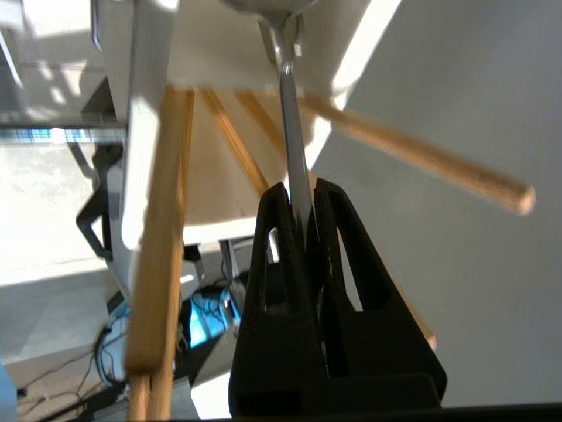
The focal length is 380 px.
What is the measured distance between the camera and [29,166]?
74.2cm

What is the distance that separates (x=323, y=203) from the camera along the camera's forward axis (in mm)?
123

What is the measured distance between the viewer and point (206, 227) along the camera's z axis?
187 mm

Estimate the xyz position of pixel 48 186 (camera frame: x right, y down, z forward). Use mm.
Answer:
(-493, -51, 792)

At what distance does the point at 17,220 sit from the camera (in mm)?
819

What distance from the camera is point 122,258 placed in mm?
714

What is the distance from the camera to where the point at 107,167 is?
0.565 metres

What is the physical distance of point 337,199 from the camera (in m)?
0.125

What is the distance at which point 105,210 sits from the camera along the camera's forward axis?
62.4 cm

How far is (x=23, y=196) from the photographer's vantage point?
0.784 m
